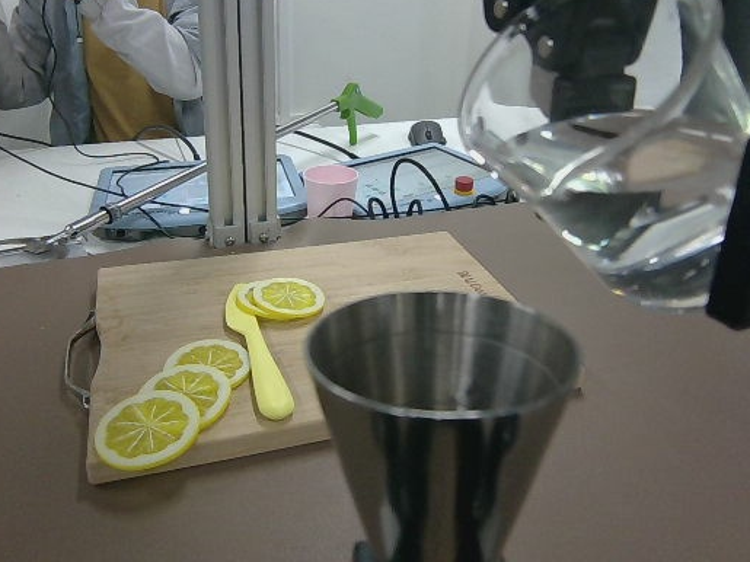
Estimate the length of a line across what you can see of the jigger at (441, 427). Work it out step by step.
Actual span ≈ 5.6 cm
Edge pixels: (329, 427), (554, 427)
Span in the image = 554 - 329 = 225 px
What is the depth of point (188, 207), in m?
0.924
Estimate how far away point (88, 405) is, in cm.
43.7
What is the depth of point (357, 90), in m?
1.291
